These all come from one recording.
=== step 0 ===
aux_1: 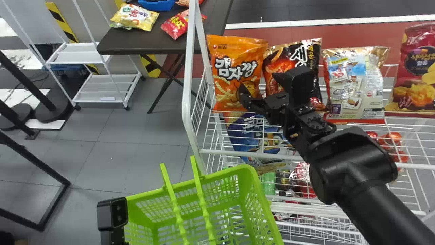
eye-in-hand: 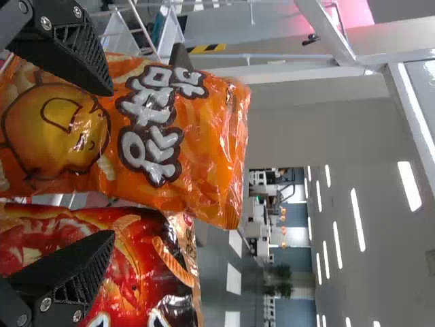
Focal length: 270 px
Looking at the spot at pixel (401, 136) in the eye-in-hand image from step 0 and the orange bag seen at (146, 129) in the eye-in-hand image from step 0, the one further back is the spot at pixel (401, 136) in the eye-in-hand image from step 0.
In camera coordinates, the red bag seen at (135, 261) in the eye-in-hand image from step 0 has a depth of 17.9 centimetres.
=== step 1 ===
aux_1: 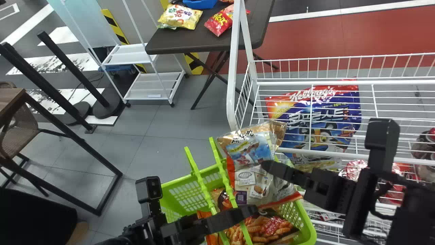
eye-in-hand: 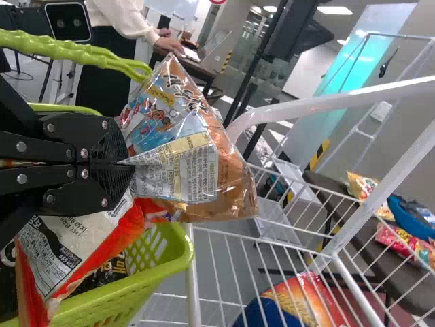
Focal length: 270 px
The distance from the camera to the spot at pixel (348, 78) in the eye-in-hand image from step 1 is 203.6 centimetres.
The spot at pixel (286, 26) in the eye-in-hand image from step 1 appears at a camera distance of 182.4 centimetres.
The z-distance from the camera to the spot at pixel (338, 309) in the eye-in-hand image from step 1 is 33.8 centimetres.
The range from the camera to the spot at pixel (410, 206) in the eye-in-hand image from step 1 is 134.1 centimetres.
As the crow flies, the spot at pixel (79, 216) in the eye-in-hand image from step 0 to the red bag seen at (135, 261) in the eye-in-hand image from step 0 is 5.1 centimetres.
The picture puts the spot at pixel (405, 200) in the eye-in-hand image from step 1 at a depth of 140.2 centimetres.
